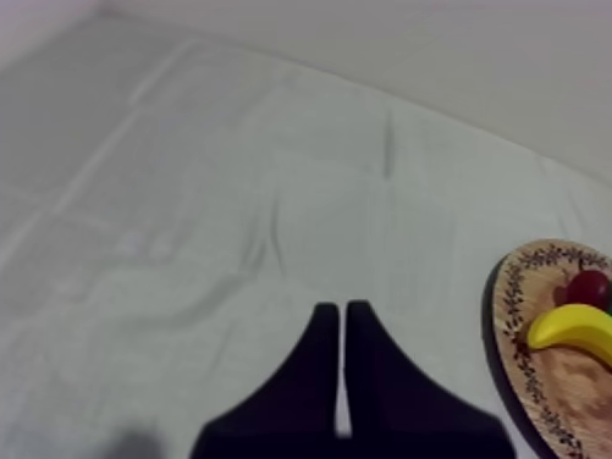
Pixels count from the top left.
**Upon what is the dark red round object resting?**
It is resting on a round brown plate or board with a dark patterned rim.

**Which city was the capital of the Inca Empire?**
Cusco.

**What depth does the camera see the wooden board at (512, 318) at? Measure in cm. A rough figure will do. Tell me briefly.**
38 centimeters, roughly.

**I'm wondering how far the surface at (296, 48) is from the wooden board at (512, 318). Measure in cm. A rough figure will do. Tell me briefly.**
47 centimeters

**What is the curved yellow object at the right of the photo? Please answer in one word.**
Banana.

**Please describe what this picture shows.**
The picture shows a pale, creased cloth surface with dark gripper fingers at the bottom and, at the right, a round brown plate or board with a patterned rim holding a yellow banana and a dark red round object.

